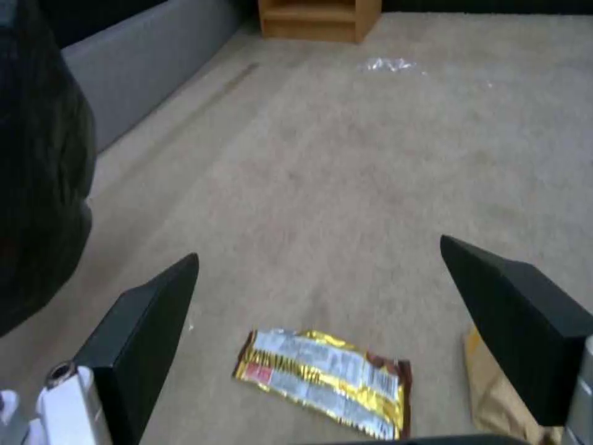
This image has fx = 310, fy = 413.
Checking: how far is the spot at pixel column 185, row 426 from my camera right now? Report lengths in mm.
338 millimeters
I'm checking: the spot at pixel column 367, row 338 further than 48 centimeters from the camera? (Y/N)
N
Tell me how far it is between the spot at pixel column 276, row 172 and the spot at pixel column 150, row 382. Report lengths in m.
0.543 meters
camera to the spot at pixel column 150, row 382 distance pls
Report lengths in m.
0.090 meters
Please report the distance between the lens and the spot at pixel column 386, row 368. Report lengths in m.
0.354 meters
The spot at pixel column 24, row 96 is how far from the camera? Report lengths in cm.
20.0 centimeters
